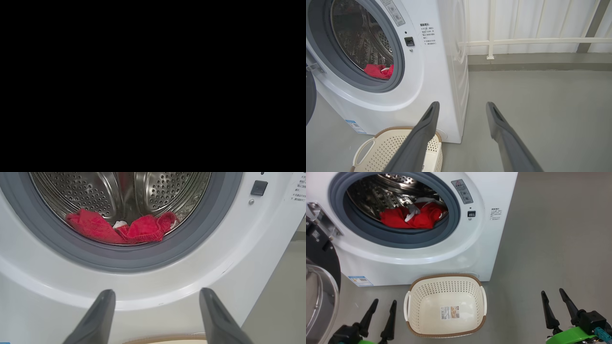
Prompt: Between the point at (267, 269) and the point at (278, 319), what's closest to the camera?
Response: the point at (267, 269)

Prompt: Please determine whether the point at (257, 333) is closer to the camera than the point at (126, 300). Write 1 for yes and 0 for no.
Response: 0

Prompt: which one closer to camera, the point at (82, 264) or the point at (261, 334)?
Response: the point at (82, 264)

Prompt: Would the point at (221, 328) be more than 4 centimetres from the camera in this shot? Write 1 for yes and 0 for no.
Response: 1

